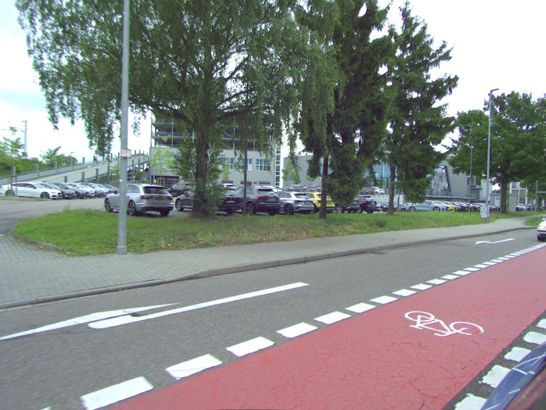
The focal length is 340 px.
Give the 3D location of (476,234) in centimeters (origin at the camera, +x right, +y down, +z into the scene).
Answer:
(1052, 145, 1830)

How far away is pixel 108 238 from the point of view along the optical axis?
346 inches

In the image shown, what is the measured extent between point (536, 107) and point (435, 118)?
23.9 meters

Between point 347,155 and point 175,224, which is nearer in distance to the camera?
point 175,224

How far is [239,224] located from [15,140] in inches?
959

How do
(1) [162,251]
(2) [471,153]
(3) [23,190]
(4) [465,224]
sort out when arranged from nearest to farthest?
(1) [162,251]
(4) [465,224]
(3) [23,190]
(2) [471,153]

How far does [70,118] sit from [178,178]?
432 centimetres

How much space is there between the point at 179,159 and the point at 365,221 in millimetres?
9635

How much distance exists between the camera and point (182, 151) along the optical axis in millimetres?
12877

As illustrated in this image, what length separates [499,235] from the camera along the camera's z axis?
18.2 meters

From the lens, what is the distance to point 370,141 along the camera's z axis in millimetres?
15668

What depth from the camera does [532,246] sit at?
13.4 meters

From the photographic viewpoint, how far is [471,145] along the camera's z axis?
148ft

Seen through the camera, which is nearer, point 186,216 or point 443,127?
point 186,216

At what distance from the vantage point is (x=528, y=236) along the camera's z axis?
59.6 ft

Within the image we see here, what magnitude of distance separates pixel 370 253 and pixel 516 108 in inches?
1421

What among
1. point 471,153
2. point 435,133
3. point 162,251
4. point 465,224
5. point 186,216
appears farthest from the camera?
point 471,153

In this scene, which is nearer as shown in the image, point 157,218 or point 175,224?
point 175,224

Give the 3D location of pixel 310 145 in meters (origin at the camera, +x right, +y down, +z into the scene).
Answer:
(1.64, -2.54, 15.08)

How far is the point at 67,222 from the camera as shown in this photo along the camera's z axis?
10.8 m

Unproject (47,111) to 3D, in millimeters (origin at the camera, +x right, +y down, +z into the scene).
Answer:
(-7506, -2984, 10783)

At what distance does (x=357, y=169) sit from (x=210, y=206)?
6778mm

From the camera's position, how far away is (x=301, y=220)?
14.8 metres
